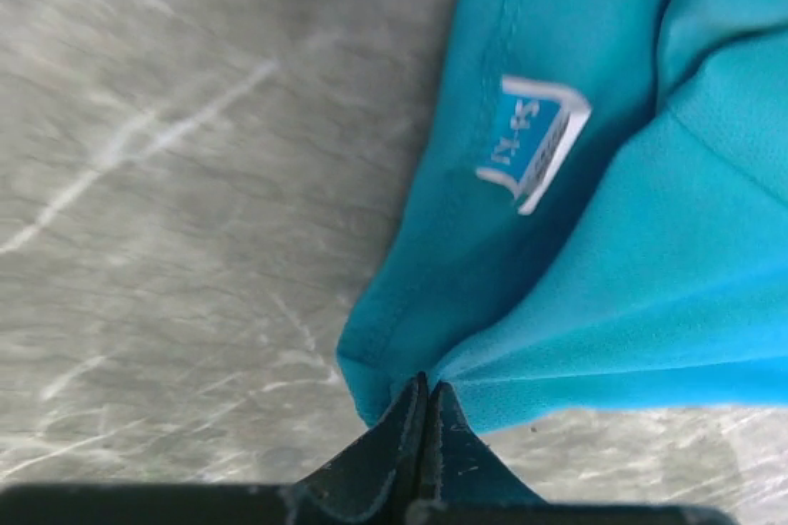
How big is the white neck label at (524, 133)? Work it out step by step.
Real size ≈ 2.6 cm
Endpoints: (495, 184), (554, 83)
Size in pixels = √((554 − 495)² + (184 − 83)²) = 117 px
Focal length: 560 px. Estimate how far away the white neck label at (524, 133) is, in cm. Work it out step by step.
Depth = focal length × real size ÷ size in pixels = 560 × 2.6 ÷ 117 = 12.4 cm
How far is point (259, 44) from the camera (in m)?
0.102
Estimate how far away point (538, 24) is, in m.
0.108
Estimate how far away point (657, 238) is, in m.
0.145
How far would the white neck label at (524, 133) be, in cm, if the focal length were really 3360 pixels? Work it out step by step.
Depth = focal length × real size ÷ size in pixels = 3360 × 2.6 ÷ 117 = 74.7 cm
